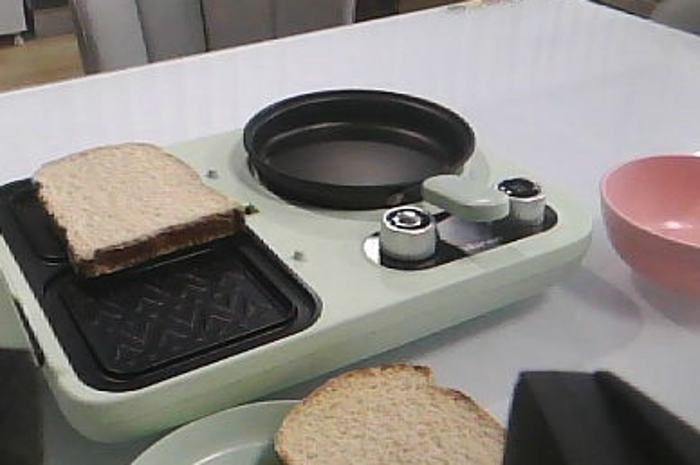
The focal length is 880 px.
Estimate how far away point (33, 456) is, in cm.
10.5
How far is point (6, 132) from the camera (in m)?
0.833
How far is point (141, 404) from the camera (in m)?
0.430
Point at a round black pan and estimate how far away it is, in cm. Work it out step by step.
Location: (332, 148)
Opposite edges: (246, 149), (473, 149)
Apparent span = 473 − 246 = 227 px
Physical span ≈ 15.6 cm
Depth = focal length × physical span / apparent span = 880 × 15.6 / 227 = 60.5 cm
